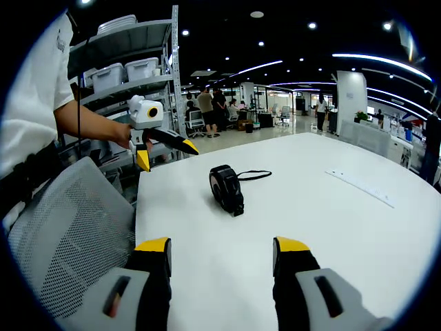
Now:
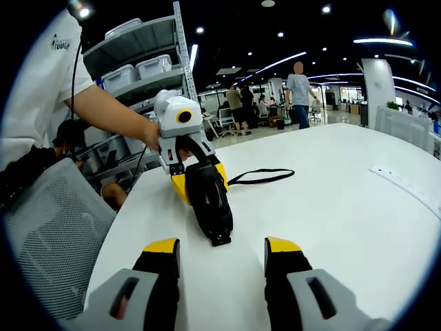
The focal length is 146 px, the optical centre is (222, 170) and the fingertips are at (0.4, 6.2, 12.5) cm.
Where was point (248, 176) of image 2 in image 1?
[243, 175]
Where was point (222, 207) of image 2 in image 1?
[239, 193]
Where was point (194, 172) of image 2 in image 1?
[221, 172]
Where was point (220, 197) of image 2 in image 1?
[238, 187]
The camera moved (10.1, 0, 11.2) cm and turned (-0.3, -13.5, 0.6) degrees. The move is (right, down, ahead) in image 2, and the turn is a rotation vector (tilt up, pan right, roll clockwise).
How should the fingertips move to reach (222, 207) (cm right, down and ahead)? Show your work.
Match in image 1: (239, 193)
Lens distortion: small
Corrected for the turn = (239, 193) rotated by (0.3, 13.5, -0.6) degrees = (276, 193)
Disparity in x = 276 - 222 = 54 px
Pixels from centre = 276 - 222 = 54 px
Depth = (focal length · move right - pixels from centre · move ahead) / disparity = (146 · 10.1 - 54 · 11.2) / 54 = (1474.6 - 604.8) / 54 = 869.8 / 54 = 16.1 cm
Right of the camera = (x - centre x) · depth / focal length = (222 - 222) · 16.1 / 146 = 0.0 cm
Down from the camera = (y - centre y) · depth / focal length = (207 - 170) · 16.1 / 146 = 4.1 cm
Offset = (right, down, depth) - fingertips = (0.0, 4.1, 16.1) - (0.4, 6.2, 12.5) = (-0.4, -2.1, 3.6) cm
Between the fingers? no
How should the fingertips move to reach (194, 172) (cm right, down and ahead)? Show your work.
Match in image 1: (221, 172)
Lens distortion: small
Corrected for the turn = (221, 172) rotated by (0.3, 13.5, -0.6) degrees = (256, 171)
Disparity in x = 256 - 194 = 62 px
Pixels from centre = 256 - 222 = 34 px
Depth = (focal length · move right - pixels from centre · move ahead) / disparity = (146 · 10.1 - 34 · 11.2) / 62 = (1474.6 - 380.8) / 62 = 1093.8 / 62 = 17.6 cm
Right of the camera = (x - centre x) · depth / focal length = (194 - 222) · 17.6 / 146 = -3.4 cm
Down from the camera = (y - centre y) · depth / focal length = (172 - 170) · 17.6 / 146 = 0.2 cm
Offset = (right, down, depth) - fingertips = (-3.4, 0.2, 17.6) - (0.4, 6.2, 12.5) = (-3.8, -6.0, 5.1) cm
Between the fingers? no
